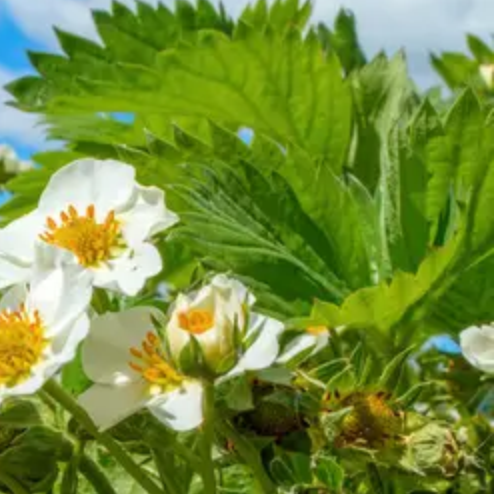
| the flower petal at (89, 187) long side | 0.016 m |
| direct distance the flower cluster at (43, 329)–the white strawberry flower at (85, 229) | 0.034 m |
| the flower cluster at (43, 329) depth (from camera) | 0.307 m |
